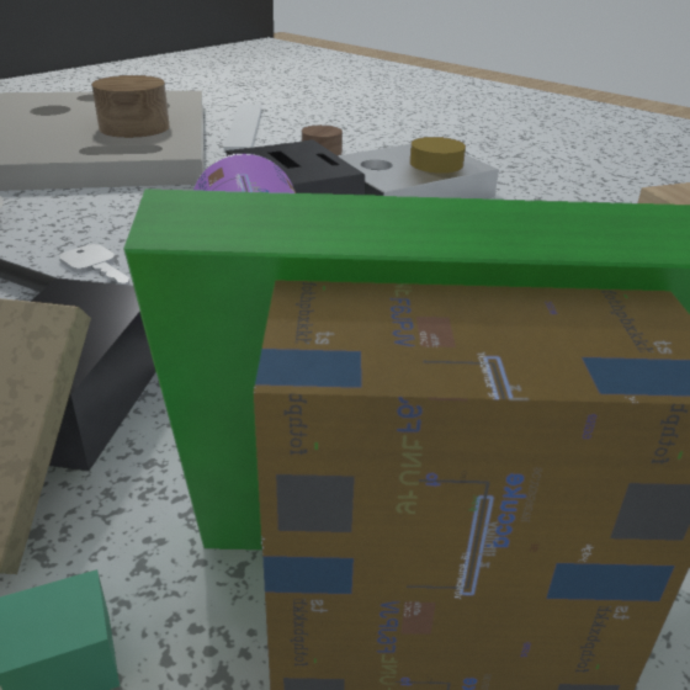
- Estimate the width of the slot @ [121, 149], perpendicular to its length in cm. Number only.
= 1.9
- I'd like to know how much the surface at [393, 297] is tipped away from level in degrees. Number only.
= 0
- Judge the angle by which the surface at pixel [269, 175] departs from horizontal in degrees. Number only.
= 23
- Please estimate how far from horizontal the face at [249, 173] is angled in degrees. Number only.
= 2
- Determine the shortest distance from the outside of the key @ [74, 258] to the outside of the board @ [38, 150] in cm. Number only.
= 9.3
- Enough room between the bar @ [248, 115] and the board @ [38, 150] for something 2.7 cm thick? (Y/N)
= N.
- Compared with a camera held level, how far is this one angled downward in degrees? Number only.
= 33
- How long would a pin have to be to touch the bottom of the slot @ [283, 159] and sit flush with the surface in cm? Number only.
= 0.7
